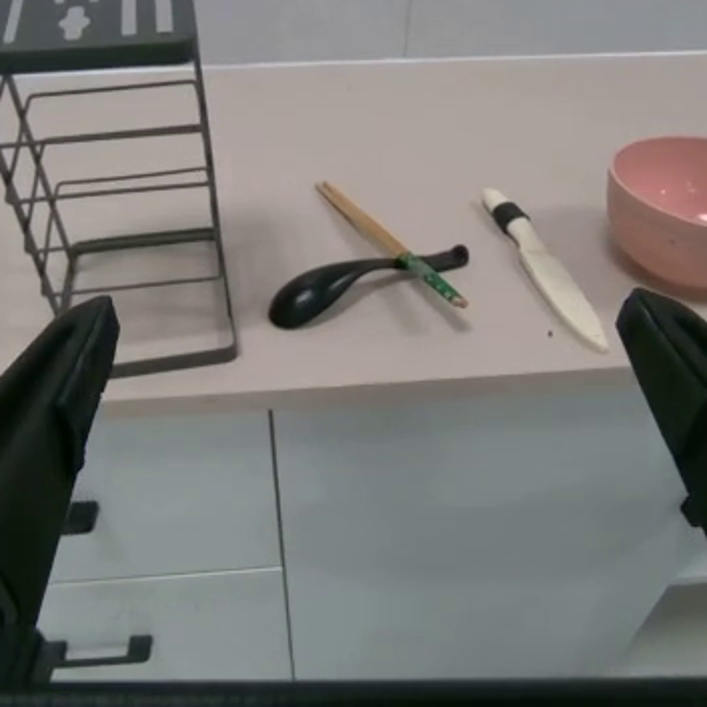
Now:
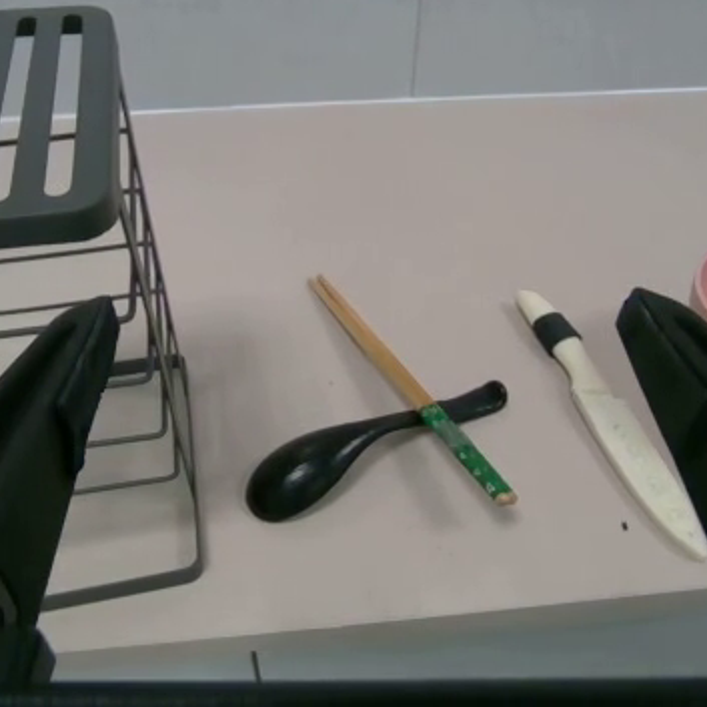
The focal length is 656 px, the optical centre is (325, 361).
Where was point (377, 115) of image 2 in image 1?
[373, 73]
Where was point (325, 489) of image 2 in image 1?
[325, 306]
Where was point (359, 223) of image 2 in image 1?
[356, 148]
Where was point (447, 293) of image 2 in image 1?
[426, 195]
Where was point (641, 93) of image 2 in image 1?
[603, 58]
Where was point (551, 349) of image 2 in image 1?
[505, 227]
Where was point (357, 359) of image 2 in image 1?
[353, 235]
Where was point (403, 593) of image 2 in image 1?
[384, 369]
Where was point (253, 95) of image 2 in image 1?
[267, 56]
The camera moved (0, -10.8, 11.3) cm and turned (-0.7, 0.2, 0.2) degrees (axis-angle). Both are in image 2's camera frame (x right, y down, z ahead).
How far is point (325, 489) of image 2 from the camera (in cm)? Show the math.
Match in image 1: (325, 306)
Lens distortion: small
Without the rotation = (325, 306) rotated by (0.7, -0.2, -0.2) degrees = (323, 298)
Shift in y = 298 - 489 = -191 px
Pixels from centre = 298 - 361 = -63 px
Depth = (focal length × move down - pixels from centre × move ahead) / shift = (656 × (-10.8) - (-63) × 11.3) / (-191) = (-7084.8 - (-711.9)) / (-191) = -6372.9 / (-191) = 33.4 cm
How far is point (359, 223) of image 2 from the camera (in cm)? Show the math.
Match in image 1: (356, 148)
Lens distortion: small
Without the rotation = (356, 148) rotated by (0.7, -0.2, -0.2) degrees = (353, 139)
Shift in y = 139 - 223 = -84 px
Pixels from centre = 139 - 361 = -222 px
Depth = (focal length × move down - pixels from centre × move ahead) / shift = (656 × (-10.8) - (-222) × 11.3) / (-84) = (-7084.8 - (-2508.6)) / (-84) = -4576.2 / (-84) = 54.5 cm
